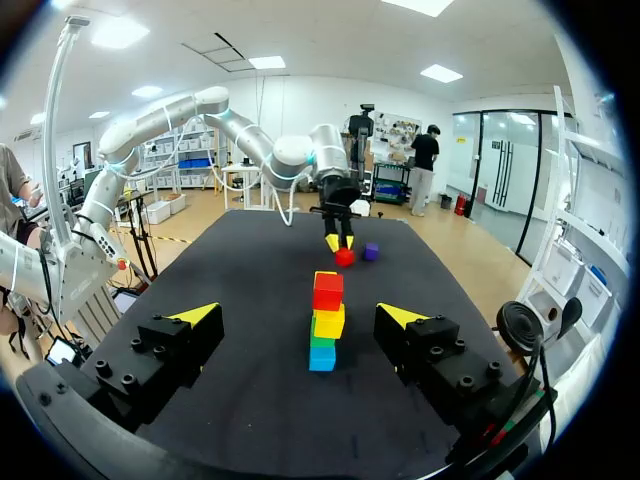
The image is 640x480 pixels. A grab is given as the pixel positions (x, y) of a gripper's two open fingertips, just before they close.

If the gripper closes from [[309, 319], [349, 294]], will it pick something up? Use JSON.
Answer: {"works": true}

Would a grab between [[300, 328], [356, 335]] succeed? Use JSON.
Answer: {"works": false, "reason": "misses"}

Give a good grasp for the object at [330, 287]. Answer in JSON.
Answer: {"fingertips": [[302, 305], [353, 308]]}

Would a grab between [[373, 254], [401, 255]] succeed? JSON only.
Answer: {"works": false, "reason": "finger_hits_object"}

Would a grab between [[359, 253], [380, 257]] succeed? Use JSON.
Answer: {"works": true}

